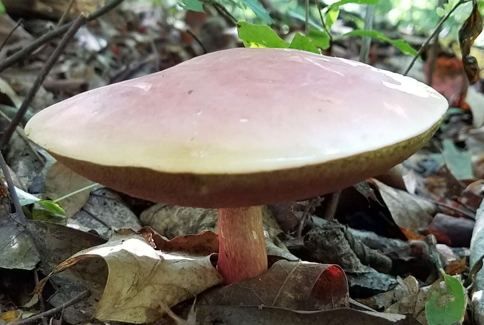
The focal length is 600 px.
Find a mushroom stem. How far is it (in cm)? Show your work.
Position in the image: (241, 244)
Endpoints: (240, 280), (242, 208)
Apparent size = sqrt((242 - 240)**2 + (280 - 208)**2) = 72 px
Actual size ~ 2.4 cm
Distance = focal length * actual size / apparent size = 600 * 2.4 / 72 = 20.0 cm
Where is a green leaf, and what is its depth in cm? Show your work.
Position in the image: (384, 38)
Endpoints: (339, 36), (416, 51)
Apparent size = sqrt((416 - 339)**2 + (51 - 36)**2) = 78 px
Actual size ~ 3.4 cm
Distance = focal length * actual size / apparent size = 600 * 3.4 / 78 = 26.2 cm
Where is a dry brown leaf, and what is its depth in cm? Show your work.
Position in the image: (143, 278)
Endpoints: (43, 279), (220, 279)
Apparent size = 220 - 43 = 177 px
Actual size ~ 5.6 cm
Distance = focal length * actual size / apparent size = 600 * 5.6 / 177 = 19.0 cm
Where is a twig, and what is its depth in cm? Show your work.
Position in the image: (365, 38)
Endpoints: (363, 62), (371, 4)
Apparent size = sqrt((371 - 363)**2 + (62 - 4)**2) = 59 px
Actual size ~ 3.1 cm
Distance = focal length * actual size / apparent size = 600 * 3.1 / 59 = 31.5 cm
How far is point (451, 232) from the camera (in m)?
0.279
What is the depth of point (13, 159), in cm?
27.3
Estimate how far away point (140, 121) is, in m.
0.152
